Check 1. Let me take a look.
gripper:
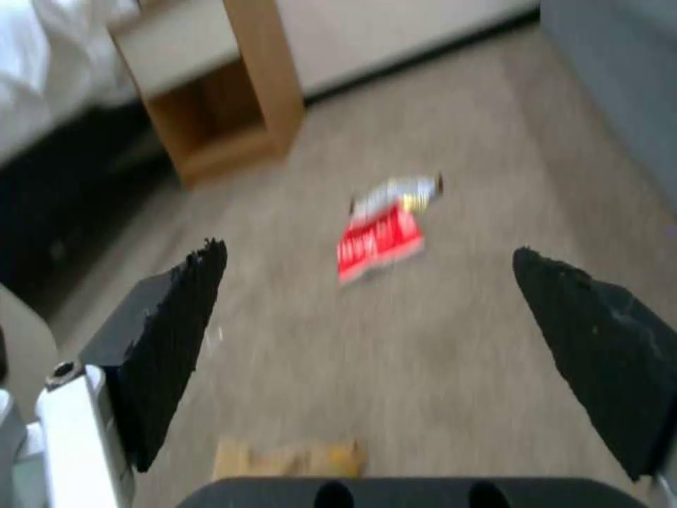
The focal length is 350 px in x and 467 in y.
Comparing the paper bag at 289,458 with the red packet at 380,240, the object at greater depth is the red packet.
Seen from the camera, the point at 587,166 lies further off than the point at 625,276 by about 16.2 cm.
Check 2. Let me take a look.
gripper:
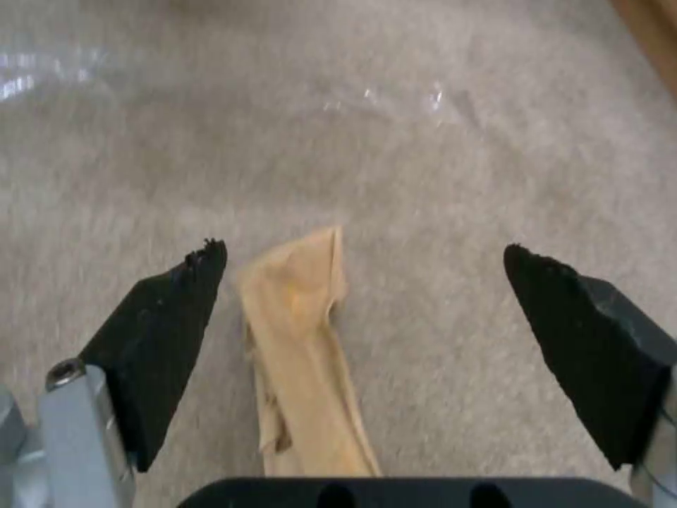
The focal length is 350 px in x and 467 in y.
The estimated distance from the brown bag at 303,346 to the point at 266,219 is 10.7 cm.
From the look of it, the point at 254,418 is 22.7 cm from the camera.
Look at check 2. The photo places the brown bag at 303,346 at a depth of 20.5 cm.
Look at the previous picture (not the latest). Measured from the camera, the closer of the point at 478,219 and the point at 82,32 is the point at 478,219.
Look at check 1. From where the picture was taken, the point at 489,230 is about 61.4 cm away.
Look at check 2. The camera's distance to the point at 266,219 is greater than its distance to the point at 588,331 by 19.6 cm.
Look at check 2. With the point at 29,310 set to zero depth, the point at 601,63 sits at 37.7 cm.
